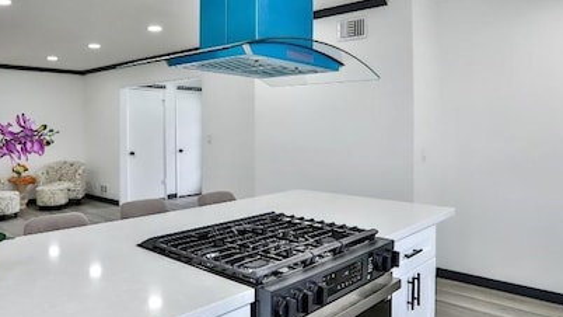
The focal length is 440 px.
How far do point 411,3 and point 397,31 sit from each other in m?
0.24

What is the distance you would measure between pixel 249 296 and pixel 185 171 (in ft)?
23.7

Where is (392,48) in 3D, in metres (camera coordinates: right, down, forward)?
(0.92, -0.92, 3.79)

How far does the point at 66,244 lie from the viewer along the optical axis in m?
1.71

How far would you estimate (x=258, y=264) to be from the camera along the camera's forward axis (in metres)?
1.46

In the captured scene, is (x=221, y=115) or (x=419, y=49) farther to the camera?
(x=221, y=115)

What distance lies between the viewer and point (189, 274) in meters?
1.41

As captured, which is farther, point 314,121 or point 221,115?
point 221,115

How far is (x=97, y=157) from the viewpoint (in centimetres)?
777

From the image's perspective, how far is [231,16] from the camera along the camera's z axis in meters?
1.72

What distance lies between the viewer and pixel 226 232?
6.33 feet

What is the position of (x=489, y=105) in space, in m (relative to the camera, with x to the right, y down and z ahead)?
(1.72, -0.44, 3.88)

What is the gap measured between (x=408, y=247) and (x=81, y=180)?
22.1 ft

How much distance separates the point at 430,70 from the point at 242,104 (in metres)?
2.10

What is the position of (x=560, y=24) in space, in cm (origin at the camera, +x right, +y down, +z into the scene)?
(210, -102, 355)

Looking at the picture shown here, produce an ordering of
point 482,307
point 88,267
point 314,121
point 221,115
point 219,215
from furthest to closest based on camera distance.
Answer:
point 221,115 → point 314,121 → point 482,307 → point 219,215 → point 88,267

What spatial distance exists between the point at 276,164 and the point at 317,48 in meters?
2.85

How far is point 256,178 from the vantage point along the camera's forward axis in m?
4.83

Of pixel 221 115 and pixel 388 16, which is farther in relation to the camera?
pixel 221 115

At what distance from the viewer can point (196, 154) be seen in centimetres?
851

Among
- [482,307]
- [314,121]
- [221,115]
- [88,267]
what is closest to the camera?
[88,267]

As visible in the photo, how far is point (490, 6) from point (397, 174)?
159 cm

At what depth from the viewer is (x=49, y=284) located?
4.19 feet
